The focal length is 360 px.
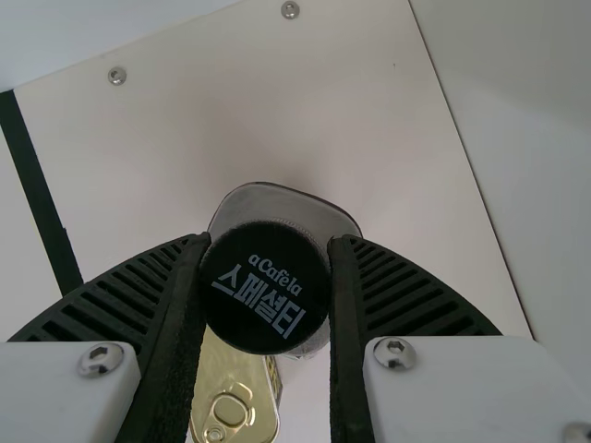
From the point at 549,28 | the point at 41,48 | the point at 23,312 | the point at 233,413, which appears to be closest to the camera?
the point at 549,28

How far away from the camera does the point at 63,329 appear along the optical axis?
7.4 centimetres

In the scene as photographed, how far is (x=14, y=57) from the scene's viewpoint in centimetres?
24.7

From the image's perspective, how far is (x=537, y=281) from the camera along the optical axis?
23.7cm

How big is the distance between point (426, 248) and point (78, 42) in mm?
289

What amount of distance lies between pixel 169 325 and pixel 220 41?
9.85 inches

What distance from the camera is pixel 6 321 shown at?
0.273m

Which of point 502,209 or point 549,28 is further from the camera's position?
point 502,209

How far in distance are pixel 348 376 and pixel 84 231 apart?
26.8 cm

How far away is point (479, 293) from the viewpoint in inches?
10.29

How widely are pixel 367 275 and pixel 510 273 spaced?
0.724 feet

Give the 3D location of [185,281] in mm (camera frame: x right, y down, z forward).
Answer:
(-28, 15, 92)

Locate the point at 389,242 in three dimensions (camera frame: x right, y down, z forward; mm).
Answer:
(68, 15, 264)

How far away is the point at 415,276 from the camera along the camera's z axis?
91 millimetres

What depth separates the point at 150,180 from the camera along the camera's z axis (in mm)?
271

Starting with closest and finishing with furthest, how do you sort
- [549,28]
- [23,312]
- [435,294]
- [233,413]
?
[435,294], [549,28], [233,413], [23,312]

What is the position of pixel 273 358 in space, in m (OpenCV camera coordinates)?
(-0.016, 0.097, 0.255)

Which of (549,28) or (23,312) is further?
(23,312)

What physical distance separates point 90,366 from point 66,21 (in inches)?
10.18

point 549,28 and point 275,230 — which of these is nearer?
point 275,230

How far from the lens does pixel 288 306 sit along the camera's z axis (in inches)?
3.81

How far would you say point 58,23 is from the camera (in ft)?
0.762

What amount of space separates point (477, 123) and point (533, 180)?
0.180ft
